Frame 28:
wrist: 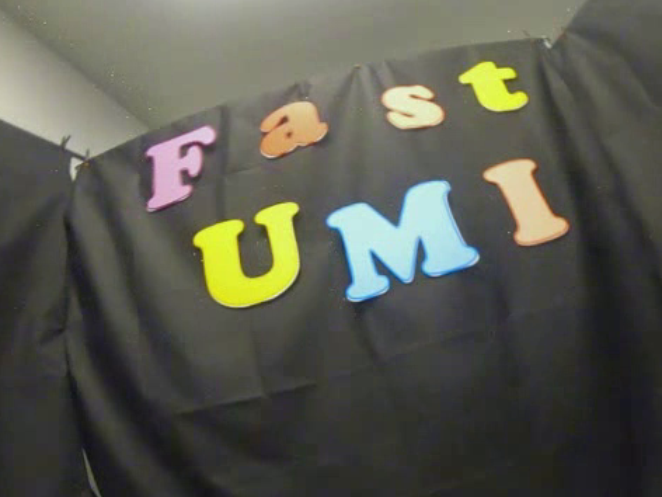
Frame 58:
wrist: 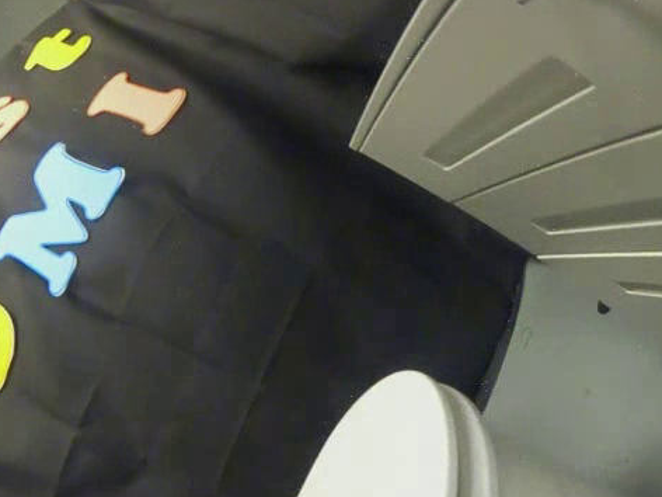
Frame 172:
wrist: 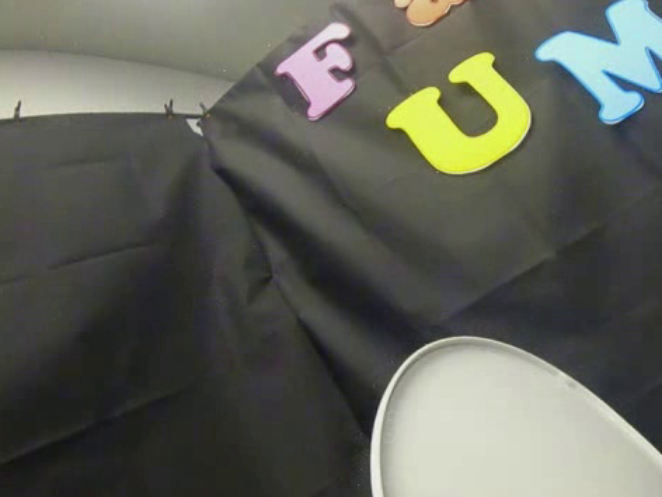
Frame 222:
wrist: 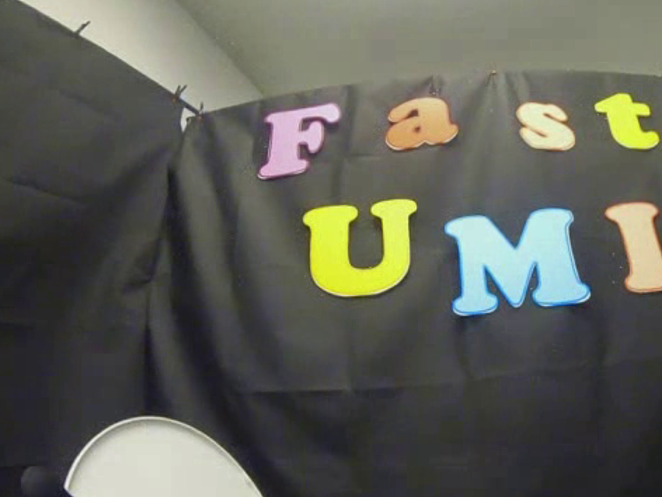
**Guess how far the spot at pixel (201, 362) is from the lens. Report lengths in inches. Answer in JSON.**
{"answer_in": 49.3}

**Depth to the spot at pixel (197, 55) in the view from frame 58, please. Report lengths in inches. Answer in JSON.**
{"answer_in": 44.9}

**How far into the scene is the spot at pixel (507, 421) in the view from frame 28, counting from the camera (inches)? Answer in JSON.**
{"answer_in": 38.8}

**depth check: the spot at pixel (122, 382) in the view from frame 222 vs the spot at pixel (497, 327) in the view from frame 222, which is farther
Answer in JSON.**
{"answer": "spot at pixel (122, 382) in the view from frame 222"}

